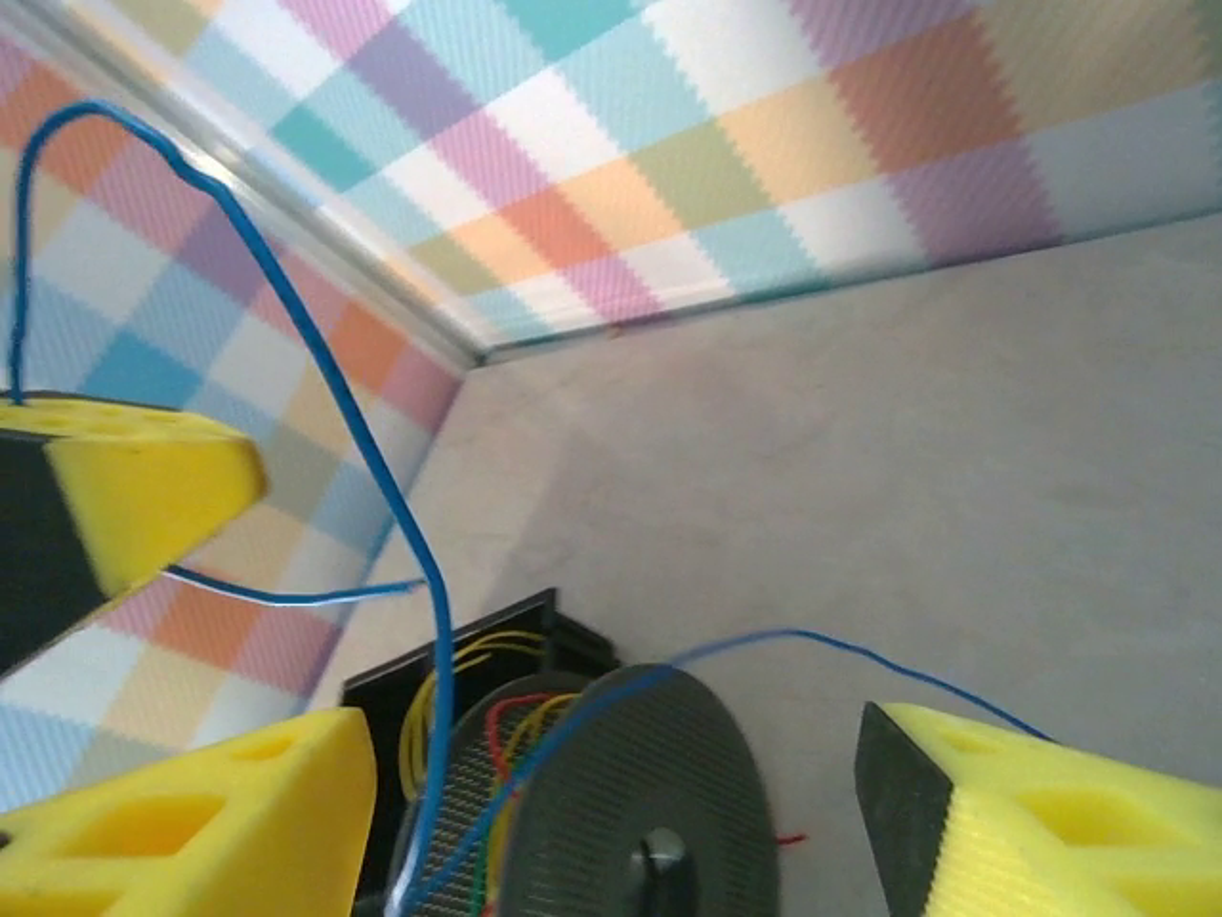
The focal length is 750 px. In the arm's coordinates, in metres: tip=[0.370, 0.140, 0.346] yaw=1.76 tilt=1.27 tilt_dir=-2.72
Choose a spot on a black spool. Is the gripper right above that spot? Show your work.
Black spool: at (650, 784)
Going straight down, the gripper lands: below the image
Error right in the image ≈ -0.136 m
Error up in the image ≈ 0.081 m
Image right, in the arm's axes = (cos(yaw), sin(yaw)) = (cos(1.76), sin(1.76)) = (-0.188, 0.982)
Image up, in the arm's axes = (-sin(yaw), cos(yaw)) = (-0.982, -0.188)
Move = error right * image right + error up * image up = -0.136 * (-0.188, 0.982) + 0.081 * (-0.982, -0.188) = (-0.054, -0.149) m
New position = tip + move = (0.370, 0.140) + (-0.054, -0.149) = (0.316, -0.009) m
Length of the move = sqrt((-0.054)^2 + (-0.149)^2) = 0.158 m
Lined up (within 0.02 m)? 0.158 >= 0.02, so no
